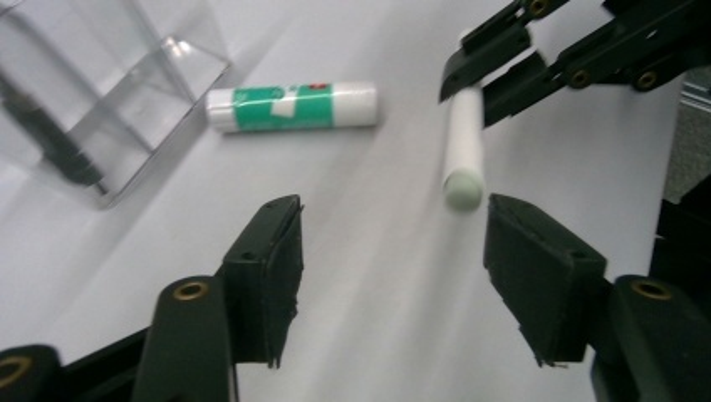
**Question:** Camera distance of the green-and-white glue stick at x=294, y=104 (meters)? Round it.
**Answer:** 0.21 m

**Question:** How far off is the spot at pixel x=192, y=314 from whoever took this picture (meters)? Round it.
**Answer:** 0.06 m

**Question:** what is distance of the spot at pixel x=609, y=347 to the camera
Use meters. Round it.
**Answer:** 0.06 m

